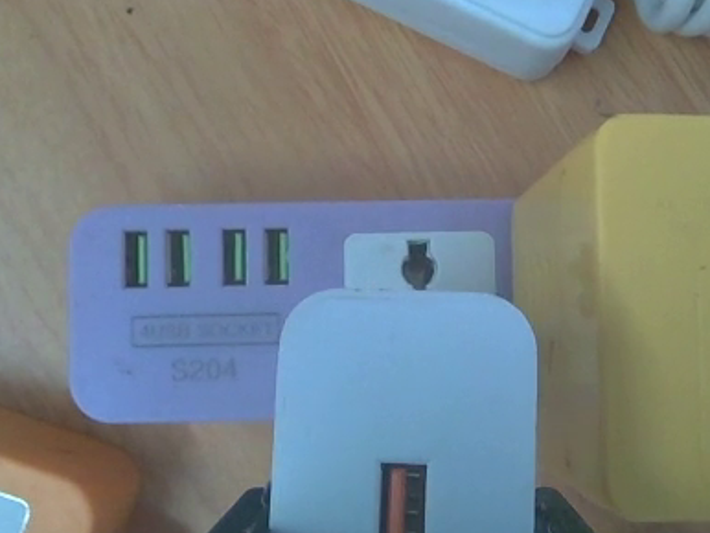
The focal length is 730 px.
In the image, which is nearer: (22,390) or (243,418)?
(243,418)

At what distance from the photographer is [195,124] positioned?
19.4cm

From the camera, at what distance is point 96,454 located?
180 millimetres

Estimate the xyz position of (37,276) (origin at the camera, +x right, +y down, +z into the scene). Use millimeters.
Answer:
(-83, 3, 193)

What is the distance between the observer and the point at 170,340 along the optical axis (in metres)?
0.16

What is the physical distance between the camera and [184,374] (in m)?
0.16

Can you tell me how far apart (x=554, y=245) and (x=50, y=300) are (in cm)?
13.4

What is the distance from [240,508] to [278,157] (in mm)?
124

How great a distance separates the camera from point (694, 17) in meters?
0.17

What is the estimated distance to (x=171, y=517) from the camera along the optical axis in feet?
0.62

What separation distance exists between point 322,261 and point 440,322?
0.08 m

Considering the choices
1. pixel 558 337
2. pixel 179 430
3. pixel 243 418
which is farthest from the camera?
pixel 179 430

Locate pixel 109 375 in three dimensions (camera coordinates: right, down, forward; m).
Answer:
(-0.054, 0.024, 0.161)

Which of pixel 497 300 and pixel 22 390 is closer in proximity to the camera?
pixel 497 300

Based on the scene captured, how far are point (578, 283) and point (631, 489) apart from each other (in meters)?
0.03

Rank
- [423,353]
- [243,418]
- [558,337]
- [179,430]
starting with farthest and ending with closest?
1. [179,430]
2. [243,418]
3. [558,337]
4. [423,353]

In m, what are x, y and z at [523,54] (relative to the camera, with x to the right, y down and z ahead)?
(0.041, -0.052, 0.174)

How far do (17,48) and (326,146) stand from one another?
86 mm

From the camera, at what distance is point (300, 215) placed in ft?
0.53

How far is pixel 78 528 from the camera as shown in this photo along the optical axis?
160mm

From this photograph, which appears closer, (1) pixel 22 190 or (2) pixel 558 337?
(2) pixel 558 337

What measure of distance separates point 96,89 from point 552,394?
14.3cm

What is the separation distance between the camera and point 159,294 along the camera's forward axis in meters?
0.16
